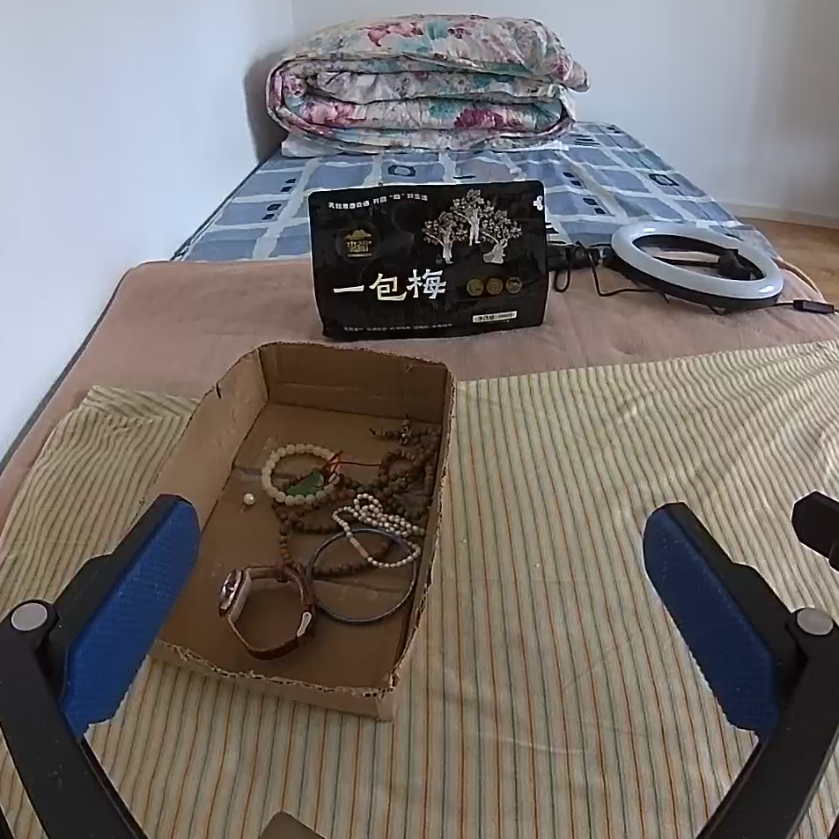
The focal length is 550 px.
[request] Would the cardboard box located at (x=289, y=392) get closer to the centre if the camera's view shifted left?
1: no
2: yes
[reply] 2
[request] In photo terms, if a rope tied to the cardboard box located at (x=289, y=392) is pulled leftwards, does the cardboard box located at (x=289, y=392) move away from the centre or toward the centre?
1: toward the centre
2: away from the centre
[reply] 2
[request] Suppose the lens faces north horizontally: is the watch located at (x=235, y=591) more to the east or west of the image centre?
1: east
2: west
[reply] 2
